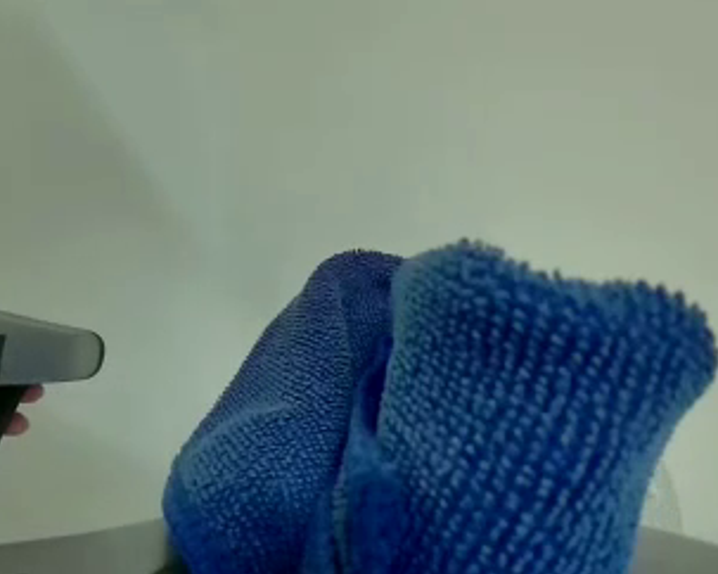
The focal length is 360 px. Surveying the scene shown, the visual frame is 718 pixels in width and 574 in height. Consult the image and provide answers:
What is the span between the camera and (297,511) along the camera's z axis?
0.068m

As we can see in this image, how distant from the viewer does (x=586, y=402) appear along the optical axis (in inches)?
1.75

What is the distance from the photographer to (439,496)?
0.051m

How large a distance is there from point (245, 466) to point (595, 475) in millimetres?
67

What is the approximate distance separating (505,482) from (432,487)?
1.2 centimetres

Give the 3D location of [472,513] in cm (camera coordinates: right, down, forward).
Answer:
(1.7, 3.5, 4.8)

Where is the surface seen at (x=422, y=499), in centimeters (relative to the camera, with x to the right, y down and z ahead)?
(1.0, 3.5, 5.3)

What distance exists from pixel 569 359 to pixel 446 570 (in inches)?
1.55

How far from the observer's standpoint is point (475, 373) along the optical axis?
5.3 cm

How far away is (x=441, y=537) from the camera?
4.9 cm

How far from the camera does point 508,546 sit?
44 mm

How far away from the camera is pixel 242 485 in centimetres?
6.8

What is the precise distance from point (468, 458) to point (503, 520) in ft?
0.037

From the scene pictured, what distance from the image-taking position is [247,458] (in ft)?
0.234

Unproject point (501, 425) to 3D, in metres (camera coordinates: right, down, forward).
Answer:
(0.021, 0.021, 0.049)

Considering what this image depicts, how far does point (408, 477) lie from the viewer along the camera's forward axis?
0.056 meters

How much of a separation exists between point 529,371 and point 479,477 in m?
0.018
